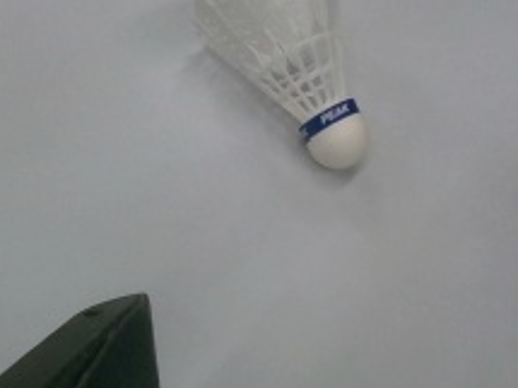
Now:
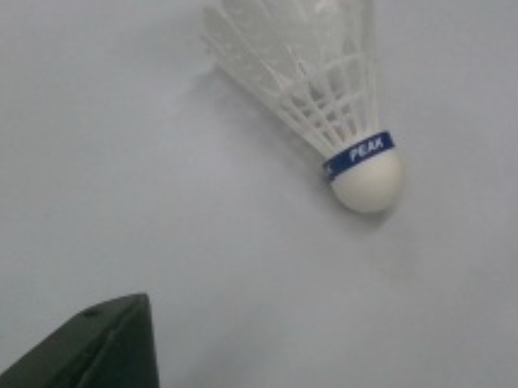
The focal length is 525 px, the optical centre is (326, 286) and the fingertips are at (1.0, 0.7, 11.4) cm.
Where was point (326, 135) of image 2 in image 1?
[301, 103]
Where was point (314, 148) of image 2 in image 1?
[291, 114]
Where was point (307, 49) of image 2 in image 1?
[282, 30]
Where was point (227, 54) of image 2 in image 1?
[215, 36]
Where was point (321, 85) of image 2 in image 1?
[296, 60]
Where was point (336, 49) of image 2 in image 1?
[306, 29]
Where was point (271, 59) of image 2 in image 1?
[252, 39]
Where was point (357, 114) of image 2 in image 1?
[327, 84]
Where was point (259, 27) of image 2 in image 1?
[240, 13]
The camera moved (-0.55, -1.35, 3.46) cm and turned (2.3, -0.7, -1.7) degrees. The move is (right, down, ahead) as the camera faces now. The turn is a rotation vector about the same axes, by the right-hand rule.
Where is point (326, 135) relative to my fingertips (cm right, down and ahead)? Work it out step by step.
In image 1: (301, 103)
Lens distortion: small, but the shift is too small to rely on once the turn is undone
Depth by eye: about 17.4 cm
Right of the camera = (x - centre x) * depth / focal length = (326 - 326) * 17.4 / 525 = 0.0 cm
Down from the camera = (y - centre y) * depth / focal length = (135 - 286) * 17.4 / 525 = -5.0 cm
Offset = (right, down, depth) - fingertips = (0.0, -5.0, 17.4) - (1.0, 0.7, 11.4) = (-1.0, -5.7, 6.0) cm
Between the fingers? no
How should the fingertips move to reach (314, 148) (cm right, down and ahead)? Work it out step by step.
In image 1: (291, 114)
Lens distortion: small, but the shift is too small to rely on once the turn is undone
Depth by eye: about 19.6 cm
Right of the camera = (x - centre x) * depth / focal length = (314 - 326) * 19.6 / 525 = -0.4 cm
Down from the camera = (y - centre y) * depth / focal length = (148 - 286) * 19.6 / 525 = -5.2 cm
Offset = (right, down, depth) - fingertips = (-0.4, -5.2, 19.6) - (1.0, 0.7, 11.4) = (-1.4, -5.9, 8.2) cm
Between the fingers? no
